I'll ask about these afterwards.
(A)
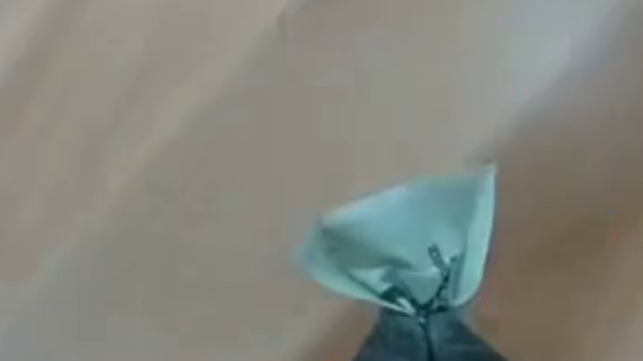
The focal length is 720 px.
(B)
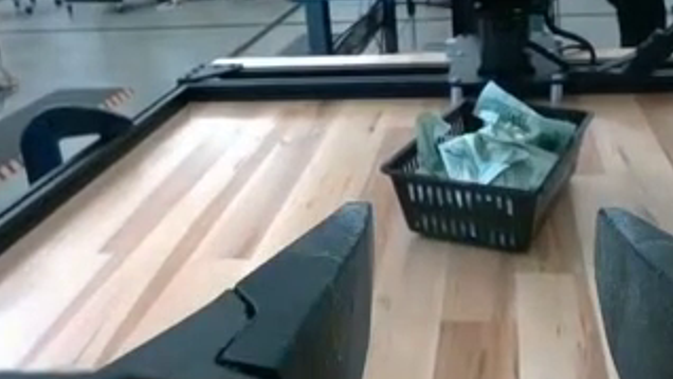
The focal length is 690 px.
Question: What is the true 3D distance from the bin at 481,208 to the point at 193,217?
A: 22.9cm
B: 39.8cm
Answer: A

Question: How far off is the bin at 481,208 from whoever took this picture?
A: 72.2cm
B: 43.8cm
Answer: B

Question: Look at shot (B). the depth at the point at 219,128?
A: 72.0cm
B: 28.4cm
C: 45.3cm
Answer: A

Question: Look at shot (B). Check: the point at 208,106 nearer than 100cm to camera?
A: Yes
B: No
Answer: A

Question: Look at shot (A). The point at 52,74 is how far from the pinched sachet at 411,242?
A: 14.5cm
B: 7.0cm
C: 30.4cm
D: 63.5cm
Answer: B

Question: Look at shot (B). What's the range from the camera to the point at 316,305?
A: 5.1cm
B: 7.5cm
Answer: B

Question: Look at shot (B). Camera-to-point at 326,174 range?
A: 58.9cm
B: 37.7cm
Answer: A

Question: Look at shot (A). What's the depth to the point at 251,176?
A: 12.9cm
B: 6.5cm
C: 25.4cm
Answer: A

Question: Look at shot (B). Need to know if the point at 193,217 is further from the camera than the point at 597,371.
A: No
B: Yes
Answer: B

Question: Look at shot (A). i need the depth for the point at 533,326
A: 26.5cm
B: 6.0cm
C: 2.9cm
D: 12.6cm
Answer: D

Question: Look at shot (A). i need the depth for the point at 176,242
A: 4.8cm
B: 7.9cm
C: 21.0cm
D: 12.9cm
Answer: D

